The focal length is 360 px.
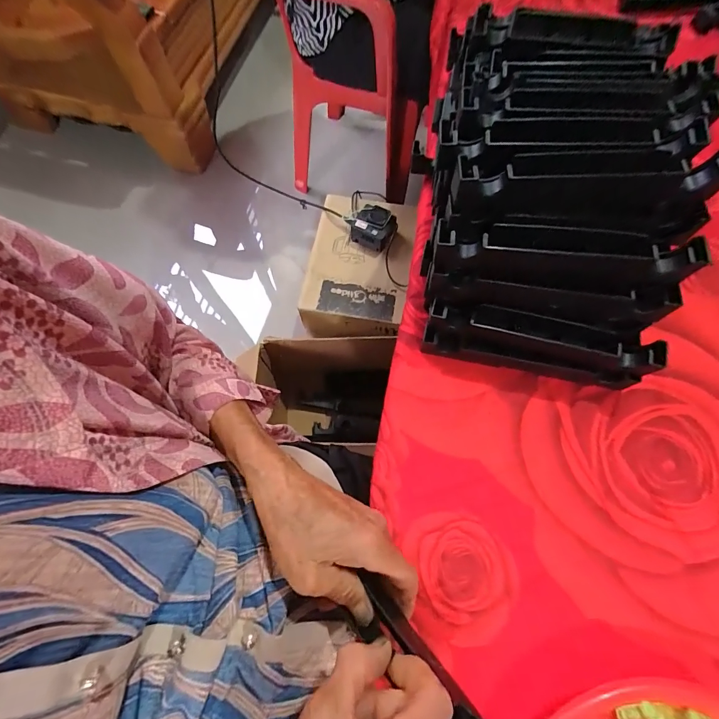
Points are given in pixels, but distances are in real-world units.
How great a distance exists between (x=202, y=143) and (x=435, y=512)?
1232 mm

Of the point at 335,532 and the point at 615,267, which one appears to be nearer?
the point at 335,532

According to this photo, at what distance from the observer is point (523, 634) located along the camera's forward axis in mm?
278

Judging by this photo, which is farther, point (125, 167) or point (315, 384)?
point (125, 167)

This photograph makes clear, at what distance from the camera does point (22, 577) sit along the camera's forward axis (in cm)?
14.8

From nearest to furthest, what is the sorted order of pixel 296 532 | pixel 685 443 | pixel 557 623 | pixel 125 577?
1. pixel 125 577
2. pixel 296 532
3. pixel 557 623
4. pixel 685 443

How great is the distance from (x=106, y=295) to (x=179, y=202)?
1.225 metres

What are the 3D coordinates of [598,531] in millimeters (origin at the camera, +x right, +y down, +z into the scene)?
(206, 148, 311)

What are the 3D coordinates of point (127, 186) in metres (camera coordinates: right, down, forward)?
(-0.730, -0.544, 1.139)

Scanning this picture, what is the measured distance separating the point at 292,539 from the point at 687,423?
0.376 meters

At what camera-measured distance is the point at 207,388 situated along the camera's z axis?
31.1 centimetres

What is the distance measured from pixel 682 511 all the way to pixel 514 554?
154mm

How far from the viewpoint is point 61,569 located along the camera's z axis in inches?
6.45

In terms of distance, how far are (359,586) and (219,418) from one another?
16.3 cm

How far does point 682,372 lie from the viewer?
36.4 centimetres

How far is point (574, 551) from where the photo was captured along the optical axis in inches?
12.01

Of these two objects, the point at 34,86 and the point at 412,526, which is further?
the point at 34,86

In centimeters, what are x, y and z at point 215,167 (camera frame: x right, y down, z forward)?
(-47.0, -62.6, 118.1)

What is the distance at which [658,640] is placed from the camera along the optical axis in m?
0.277

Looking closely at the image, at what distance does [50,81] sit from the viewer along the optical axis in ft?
2.923

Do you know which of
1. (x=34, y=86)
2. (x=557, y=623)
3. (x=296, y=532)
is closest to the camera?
(x=296, y=532)

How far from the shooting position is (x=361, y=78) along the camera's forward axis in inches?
38.77

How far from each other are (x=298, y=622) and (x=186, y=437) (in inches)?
6.33
